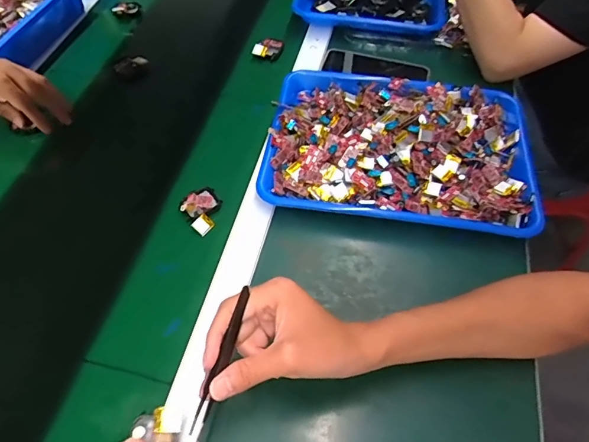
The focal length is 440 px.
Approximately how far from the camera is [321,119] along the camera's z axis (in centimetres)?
57.8

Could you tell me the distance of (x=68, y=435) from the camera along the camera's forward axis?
0.43 m

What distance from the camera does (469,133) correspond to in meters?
0.57

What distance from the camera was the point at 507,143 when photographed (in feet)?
1.90

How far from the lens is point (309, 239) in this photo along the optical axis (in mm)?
515

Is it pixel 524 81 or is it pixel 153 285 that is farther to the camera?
pixel 524 81

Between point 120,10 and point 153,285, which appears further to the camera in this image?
point 120,10

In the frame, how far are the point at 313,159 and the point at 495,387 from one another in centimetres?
30.8

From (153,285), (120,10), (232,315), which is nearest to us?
(232,315)

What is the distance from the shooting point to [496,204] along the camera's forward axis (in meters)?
0.50

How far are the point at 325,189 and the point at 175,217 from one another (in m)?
0.18

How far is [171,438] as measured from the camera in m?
0.36

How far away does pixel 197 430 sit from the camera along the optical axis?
33.6 centimetres

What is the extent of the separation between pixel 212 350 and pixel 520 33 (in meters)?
0.59

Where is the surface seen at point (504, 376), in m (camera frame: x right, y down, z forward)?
(0.196, 0.145, 0.410)

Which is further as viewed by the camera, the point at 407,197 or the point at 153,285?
the point at 407,197

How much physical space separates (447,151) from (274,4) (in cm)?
44.1

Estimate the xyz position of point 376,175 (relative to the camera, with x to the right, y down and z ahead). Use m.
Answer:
(0.099, -0.055, 0.529)

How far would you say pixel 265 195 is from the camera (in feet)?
1.68

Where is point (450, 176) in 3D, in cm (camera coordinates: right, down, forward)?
(19.0, -5.3, 53.2)

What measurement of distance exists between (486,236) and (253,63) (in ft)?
1.45

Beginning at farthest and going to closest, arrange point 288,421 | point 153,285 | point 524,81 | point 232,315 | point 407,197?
point 524,81 → point 407,197 → point 153,285 → point 288,421 → point 232,315

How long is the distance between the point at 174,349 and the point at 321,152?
10.96 inches
